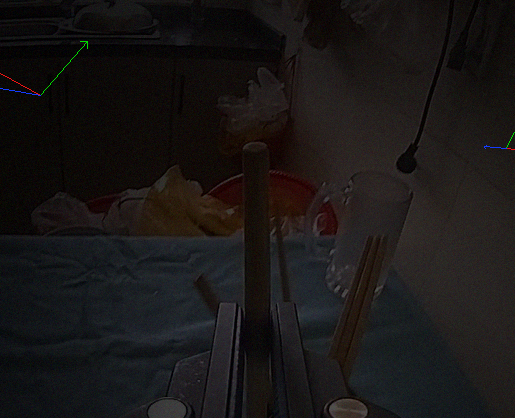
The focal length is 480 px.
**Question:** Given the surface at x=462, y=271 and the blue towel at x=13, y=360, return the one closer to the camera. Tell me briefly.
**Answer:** The blue towel at x=13, y=360 is the nearer one.

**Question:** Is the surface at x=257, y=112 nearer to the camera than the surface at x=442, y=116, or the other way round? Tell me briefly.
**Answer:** The surface at x=442, y=116.

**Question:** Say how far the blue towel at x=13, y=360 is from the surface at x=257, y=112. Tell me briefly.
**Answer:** About 101.9 cm.

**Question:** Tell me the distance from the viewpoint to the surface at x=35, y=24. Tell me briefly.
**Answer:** Approximately 150.3 cm.

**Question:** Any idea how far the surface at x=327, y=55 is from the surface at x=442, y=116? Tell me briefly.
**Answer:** roughly 50.1 cm

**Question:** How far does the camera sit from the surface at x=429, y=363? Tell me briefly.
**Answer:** Looks like 51.8 cm.

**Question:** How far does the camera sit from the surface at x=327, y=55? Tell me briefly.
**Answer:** 114.8 cm or so.

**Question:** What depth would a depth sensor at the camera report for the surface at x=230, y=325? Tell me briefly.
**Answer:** I'd estimate 11.2 cm.

